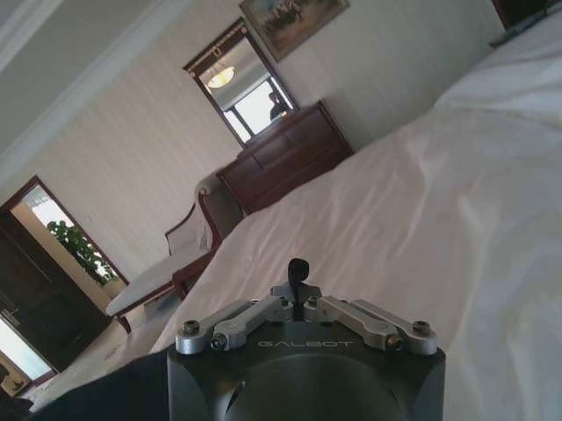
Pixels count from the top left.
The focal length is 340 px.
**Question:** How far into the scene is the rumpled white bed seen at (421, 220), counting from the camera?
**Answer:** 0.64 m

**Question:** Using depth, how far is the point at (248, 108) from the rumpled white bed seen at (421, 220)?
**Answer:** 3.04 m

**Question:** Estimate how far from the lens the point at (241, 104) is.
**Answer:** 3.43 m

**Question:** depth of the dark wooden dresser seen at (285, 167)
**Answer:** 3.11 m

**Question:** Going by depth from the camera, is the point at (30, 374) the nearer one relative to the point at (407, 89)?
**Answer:** no

**Question:** Tell me how far into the scene the point at (278, 127) sits, measured from the camera.
**Answer:** 3.02 m

